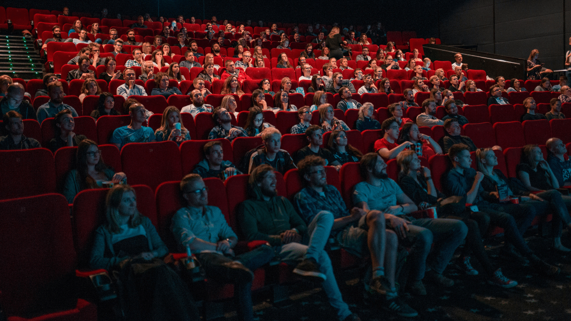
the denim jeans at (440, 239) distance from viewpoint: 417 centimetres
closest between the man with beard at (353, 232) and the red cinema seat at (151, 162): the man with beard
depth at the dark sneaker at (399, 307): 365 centimetres
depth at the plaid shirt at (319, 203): 418 centimetres
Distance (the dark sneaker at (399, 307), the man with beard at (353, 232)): 61 centimetres
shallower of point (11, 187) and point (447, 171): point (11, 187)
